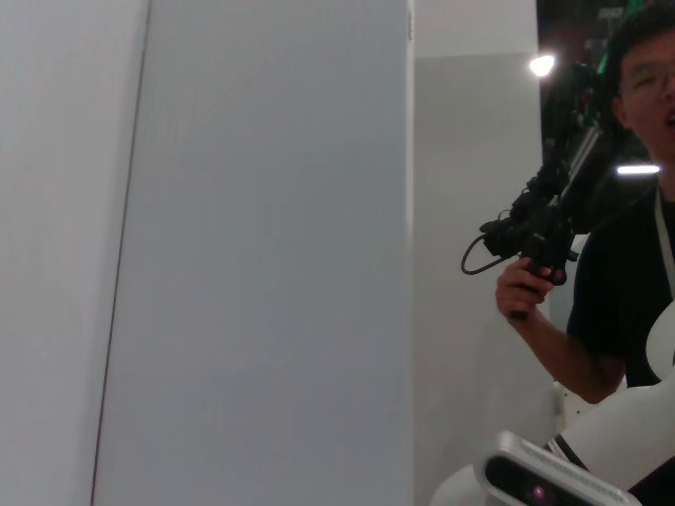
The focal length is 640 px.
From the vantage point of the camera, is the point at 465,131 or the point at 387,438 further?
the point at 465,131

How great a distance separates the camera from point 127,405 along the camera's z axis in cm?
78.3

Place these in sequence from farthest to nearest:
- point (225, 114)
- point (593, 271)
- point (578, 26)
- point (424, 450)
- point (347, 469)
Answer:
point (578, 26), point (424, 450), point (593, 271), point (225, 114), point (347, 469)

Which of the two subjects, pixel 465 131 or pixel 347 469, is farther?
pixel 465 131

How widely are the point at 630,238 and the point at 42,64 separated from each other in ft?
2.818

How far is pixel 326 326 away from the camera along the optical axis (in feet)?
2.546

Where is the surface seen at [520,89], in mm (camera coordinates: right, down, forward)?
(476, -419, 1619)

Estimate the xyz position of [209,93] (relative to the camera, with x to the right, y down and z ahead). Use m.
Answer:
(-0.165, -0.222, 0.880)

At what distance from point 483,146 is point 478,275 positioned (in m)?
0.331

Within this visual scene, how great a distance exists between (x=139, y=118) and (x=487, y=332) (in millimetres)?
929

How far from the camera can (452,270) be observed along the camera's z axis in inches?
59.95

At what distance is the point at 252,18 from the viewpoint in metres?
0.900

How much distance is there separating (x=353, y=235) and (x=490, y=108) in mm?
964

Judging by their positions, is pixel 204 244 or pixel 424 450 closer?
pixel 204 244

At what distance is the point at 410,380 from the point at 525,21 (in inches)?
49.98

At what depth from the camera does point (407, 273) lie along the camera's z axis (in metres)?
0.782

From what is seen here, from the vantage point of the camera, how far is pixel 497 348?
146.3 centimetres

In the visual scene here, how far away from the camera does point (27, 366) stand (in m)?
0.660

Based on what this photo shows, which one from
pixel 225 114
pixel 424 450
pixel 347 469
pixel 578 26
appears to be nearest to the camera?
pixel 347 469

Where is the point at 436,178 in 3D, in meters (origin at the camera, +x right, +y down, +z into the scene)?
(0.261, -0.191, 1.589)

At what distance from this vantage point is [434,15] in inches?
68.20

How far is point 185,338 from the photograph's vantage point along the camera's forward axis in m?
0.796

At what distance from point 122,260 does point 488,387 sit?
0.919 metres
